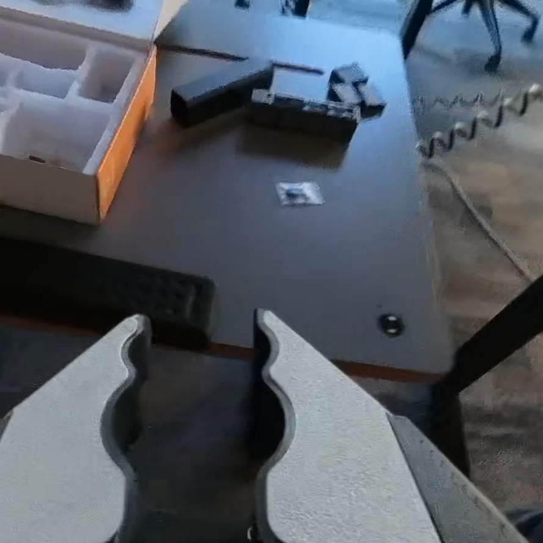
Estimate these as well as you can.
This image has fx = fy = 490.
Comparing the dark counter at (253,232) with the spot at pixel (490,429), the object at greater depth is the spot at pixel (490,429).
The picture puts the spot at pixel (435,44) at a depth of 2614 millimeters.
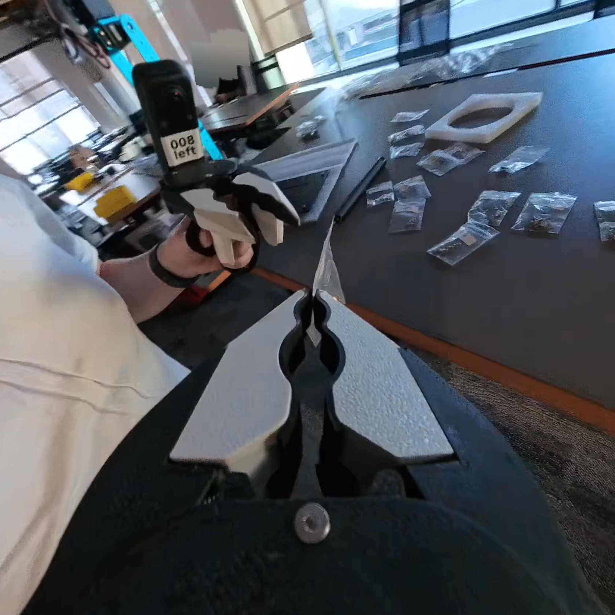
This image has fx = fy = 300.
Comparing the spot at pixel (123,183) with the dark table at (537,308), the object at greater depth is the spot at pixel (123,183).
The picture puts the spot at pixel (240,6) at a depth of 4142 millimeters.
